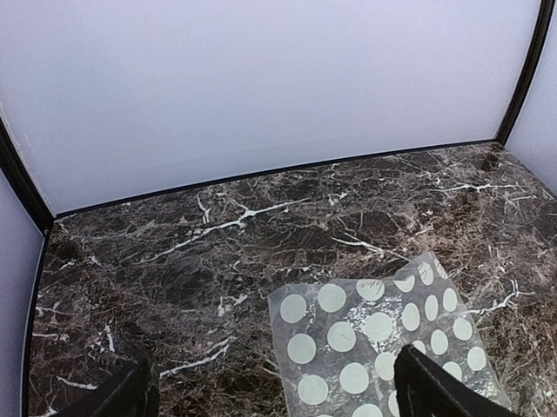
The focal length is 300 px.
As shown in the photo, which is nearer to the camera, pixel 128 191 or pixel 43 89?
pixel 43 89

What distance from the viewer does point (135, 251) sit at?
1.343 ft

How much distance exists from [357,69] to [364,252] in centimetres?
31.6

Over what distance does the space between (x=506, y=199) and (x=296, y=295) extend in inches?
20.94

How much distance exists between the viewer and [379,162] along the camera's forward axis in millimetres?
571

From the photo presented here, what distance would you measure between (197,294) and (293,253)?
0.142 m

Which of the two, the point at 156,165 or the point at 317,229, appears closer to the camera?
the point at 317,229

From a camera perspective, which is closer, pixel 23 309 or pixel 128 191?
pixel 23 309

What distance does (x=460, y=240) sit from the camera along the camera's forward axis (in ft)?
1.398

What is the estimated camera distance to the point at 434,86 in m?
0.538

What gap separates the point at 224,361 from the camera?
30.2 cm

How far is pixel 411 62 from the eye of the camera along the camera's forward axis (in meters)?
0.487

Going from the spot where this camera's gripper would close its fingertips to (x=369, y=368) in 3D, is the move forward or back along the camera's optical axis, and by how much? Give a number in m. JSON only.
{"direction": "forward", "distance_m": 0.152}

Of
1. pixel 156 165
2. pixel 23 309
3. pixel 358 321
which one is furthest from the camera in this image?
pixel 156 165

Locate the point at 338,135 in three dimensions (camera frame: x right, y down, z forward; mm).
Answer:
(131, -144, 561)

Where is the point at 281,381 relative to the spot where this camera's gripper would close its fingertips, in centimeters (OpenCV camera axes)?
(0.8, 11.7, 17.1)

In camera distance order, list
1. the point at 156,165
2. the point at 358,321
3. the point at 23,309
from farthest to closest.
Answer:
the point at 156,165 > the point at 23,309 > the point at 358,321

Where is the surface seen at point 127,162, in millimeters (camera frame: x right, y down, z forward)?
(-247, -81, 470)

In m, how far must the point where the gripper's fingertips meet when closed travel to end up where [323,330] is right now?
0.186

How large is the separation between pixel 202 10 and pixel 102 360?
477 millimetres

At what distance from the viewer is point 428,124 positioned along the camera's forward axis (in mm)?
606

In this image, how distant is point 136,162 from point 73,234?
166mm

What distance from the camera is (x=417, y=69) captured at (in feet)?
1.639

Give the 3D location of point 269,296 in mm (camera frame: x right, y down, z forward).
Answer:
(-2, 95, 316)

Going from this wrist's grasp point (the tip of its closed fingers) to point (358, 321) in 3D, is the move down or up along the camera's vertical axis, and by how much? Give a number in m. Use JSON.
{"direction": "down", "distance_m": 0.054}

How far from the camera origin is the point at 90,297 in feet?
1.147

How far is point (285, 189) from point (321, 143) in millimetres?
131
